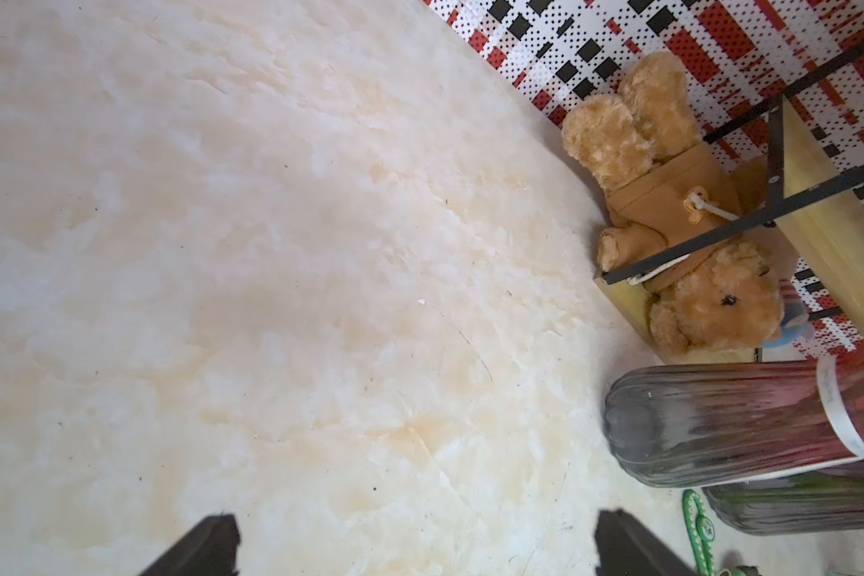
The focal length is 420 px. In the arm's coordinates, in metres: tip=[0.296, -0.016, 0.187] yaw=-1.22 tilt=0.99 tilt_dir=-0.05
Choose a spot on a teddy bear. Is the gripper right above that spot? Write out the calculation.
Teddy bear: at (632, 136)
Going straight down, the gripper lands at: (256, 510)
Error right in the picture ~ 0.302 m
Error up in the picture ~ 0.318 m
Picture right, in the arm's axes = (cos(yaw), sin(yaw)) = (cos(-1.22), sin(-1.22)) = (0.344, -0.939)
Picture up, in the arm's axes = (-sin(yaw), cos(yaw)) = (0.939, 0.344)
Move = error right * picture right + error up * picture up = 0.302 * (0.344, -0.939) + 0.318 * (0.939, 0.344) = (0.402, -0.174) m
Target = tip + move = (0.296, -0.016) + (0.402, -0.174) = (0.698, -0.190) m
Distance to move = sqrt(0.402**2 + (-0.174)**2) = 0.438 m
Lined up (within 0.02 m)? 0.438 >= 0.02, so no
